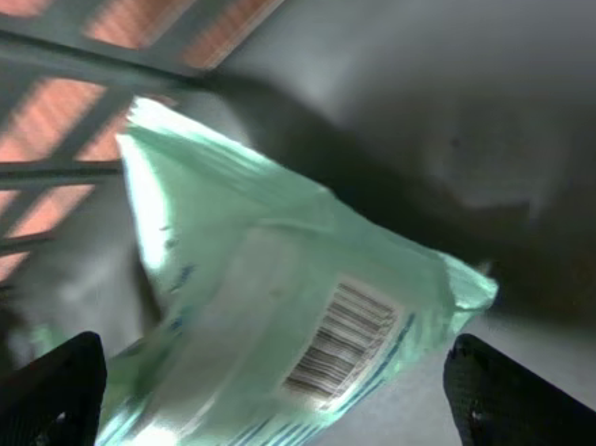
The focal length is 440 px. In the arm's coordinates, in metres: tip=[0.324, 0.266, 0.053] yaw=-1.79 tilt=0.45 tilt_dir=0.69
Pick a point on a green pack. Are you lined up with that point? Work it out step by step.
Green pack: at (310, 302)
Spot straight below the gripper: (266, 358)
Offset right in the image: about 0.010 m
Offset up in the image: about 0.016 m
Image right, in the arm's axes = (cos(yaw), sin(yaw)) = (cos(-1.79), sin(-1.79)) = (-0.217, -0.976)
Image up, in the arm's axes = (-sin(yaw), cos(yaw)) = (0.976, -0.217)
Move = offset right * image right + offset up * image up = 0.010 * (-0.217, -0.976) + 0.016 * (0.976, -0.217) = (0.013, -0.013) m
Goal = tip + move = (0.324, 0.266) + (0.013, -0.013) = (0.337, 0.253) m
Length of the move = sqrt(0.013^2 + (-0.013)^2) = 0.018 m
Lined up (within 0.02 m)? 0.018 < 0.02, so yes
